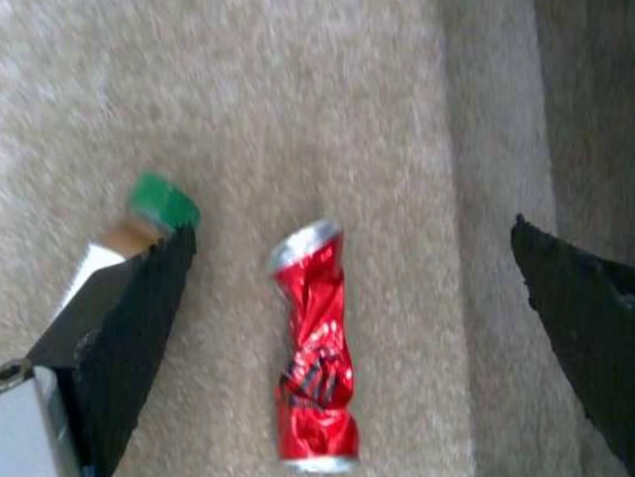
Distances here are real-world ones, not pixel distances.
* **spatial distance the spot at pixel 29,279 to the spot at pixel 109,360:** 9 inches
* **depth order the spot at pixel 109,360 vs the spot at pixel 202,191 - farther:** The spot at pixel 202,191
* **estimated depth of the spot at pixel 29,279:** 10 inches
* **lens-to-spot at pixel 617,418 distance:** 3 inches
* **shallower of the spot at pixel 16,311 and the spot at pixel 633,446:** The spot at pixel 633,446
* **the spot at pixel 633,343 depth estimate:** 3 inches
